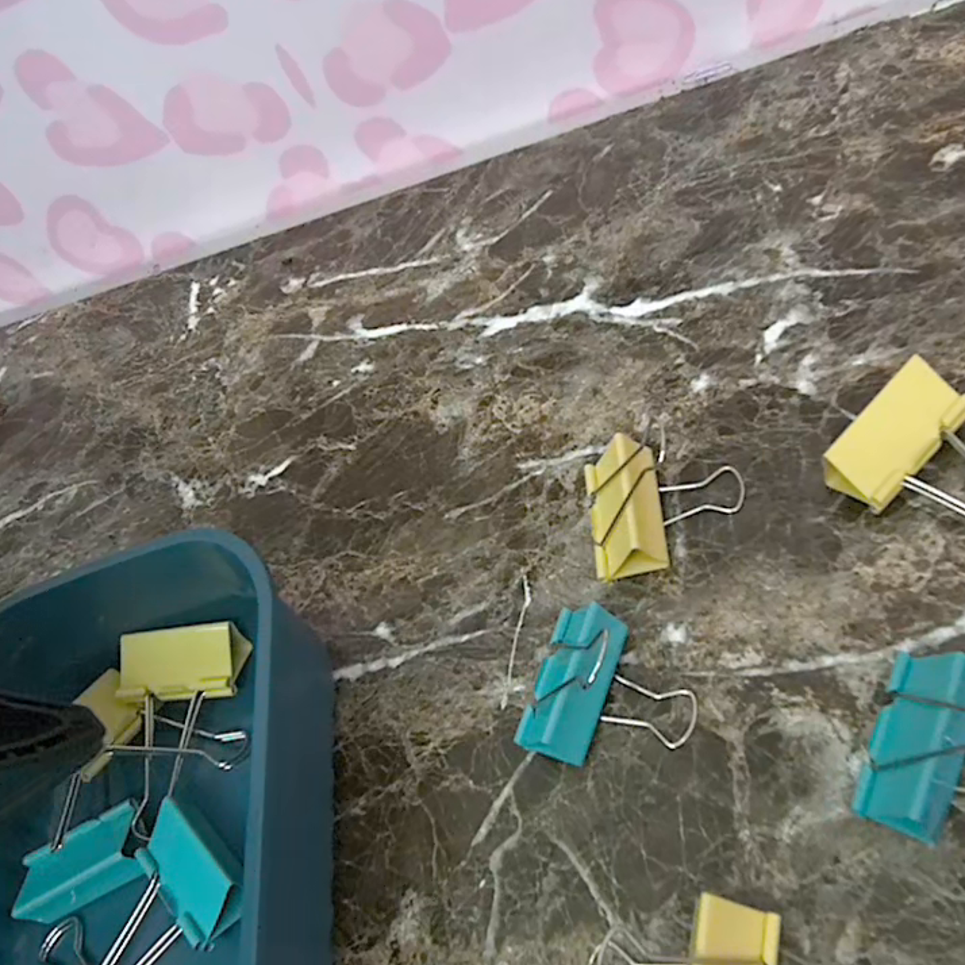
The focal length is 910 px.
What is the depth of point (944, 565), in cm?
31.1
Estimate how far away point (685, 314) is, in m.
0.41
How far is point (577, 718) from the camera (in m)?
0.32
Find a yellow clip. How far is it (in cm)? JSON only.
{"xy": [626, 511], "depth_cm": 34.1}
